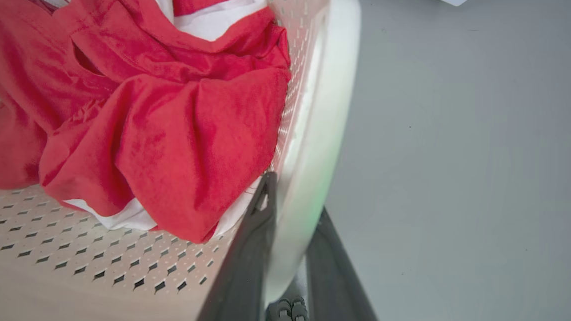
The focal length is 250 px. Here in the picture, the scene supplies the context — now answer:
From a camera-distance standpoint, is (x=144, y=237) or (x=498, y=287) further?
(x=498, y=287)

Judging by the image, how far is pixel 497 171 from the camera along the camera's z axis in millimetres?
399

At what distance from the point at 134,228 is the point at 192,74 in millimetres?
128

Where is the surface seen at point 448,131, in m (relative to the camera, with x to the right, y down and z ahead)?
(0.265, -0.047, 0.403)

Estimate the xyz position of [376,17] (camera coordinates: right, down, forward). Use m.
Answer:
(0.144, -0.230, 0.397)

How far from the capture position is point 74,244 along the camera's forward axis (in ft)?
0.562

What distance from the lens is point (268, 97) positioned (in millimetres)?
184

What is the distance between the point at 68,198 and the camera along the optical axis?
0.173 metres

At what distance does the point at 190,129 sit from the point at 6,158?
153 millimetres

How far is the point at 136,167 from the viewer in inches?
6.51

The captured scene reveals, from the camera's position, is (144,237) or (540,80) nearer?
(144,237)

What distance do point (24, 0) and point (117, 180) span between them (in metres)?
0.153

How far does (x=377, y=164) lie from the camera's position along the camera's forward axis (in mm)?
392

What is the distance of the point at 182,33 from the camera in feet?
0.612

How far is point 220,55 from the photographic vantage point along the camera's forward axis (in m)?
0.199

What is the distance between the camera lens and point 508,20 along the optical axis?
0.404 metres

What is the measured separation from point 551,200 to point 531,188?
0.122 ft

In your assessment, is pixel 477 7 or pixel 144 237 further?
pixel 477 7

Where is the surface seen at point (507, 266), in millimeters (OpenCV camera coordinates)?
(353, 169, 381)

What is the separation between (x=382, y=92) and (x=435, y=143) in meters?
0.121

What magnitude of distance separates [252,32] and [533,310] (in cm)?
58.6
